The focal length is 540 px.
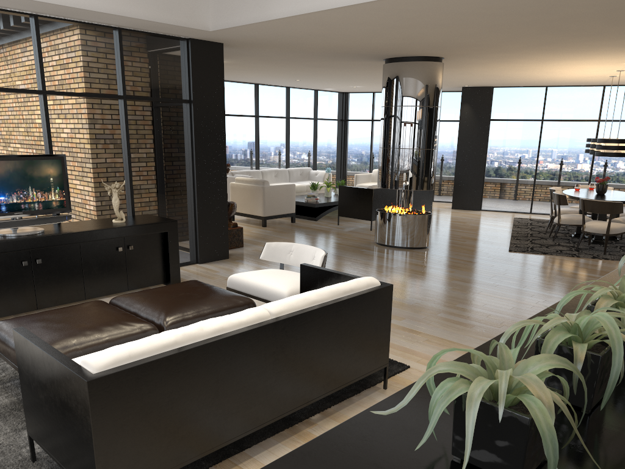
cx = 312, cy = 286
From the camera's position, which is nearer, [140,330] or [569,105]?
[140,330]

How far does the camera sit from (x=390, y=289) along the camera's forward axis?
3.49 metres

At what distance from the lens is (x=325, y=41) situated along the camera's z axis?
640 centimetres

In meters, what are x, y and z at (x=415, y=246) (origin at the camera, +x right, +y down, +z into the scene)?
(1.58, -0.61, 8.21)

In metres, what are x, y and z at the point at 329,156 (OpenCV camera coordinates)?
(0.47, -3.47, 14.44)

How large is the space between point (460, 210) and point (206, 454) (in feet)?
36.0

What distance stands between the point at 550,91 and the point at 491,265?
636 centimetres

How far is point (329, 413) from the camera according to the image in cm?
337

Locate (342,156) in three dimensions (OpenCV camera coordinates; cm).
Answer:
(82, -354, 1465)

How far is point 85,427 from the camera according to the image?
2.18 metres

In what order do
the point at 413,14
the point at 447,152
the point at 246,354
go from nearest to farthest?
the point at 246,354 → the point at 413,14 → the point at 447,152

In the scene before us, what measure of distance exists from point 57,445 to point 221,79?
5.42m

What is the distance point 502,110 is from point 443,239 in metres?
4.67

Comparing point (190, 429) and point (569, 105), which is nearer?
point (190, 429)

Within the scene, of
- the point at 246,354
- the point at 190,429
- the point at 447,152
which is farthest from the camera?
the point at 447,152

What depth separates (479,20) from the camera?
5101mm

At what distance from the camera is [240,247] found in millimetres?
8150

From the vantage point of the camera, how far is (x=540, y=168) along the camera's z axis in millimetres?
11962

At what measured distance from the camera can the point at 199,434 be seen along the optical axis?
101 inches

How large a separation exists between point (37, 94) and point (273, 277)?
3075 millimetres

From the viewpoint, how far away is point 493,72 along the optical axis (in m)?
9.33

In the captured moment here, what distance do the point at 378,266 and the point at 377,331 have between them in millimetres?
3719

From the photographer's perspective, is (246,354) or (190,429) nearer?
(190,429)
